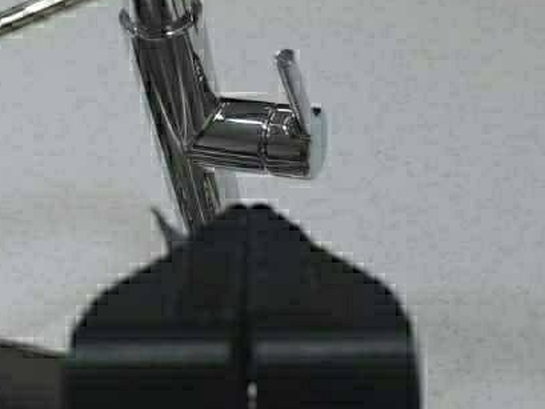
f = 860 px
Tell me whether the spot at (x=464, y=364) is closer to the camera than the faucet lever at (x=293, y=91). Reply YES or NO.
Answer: NO
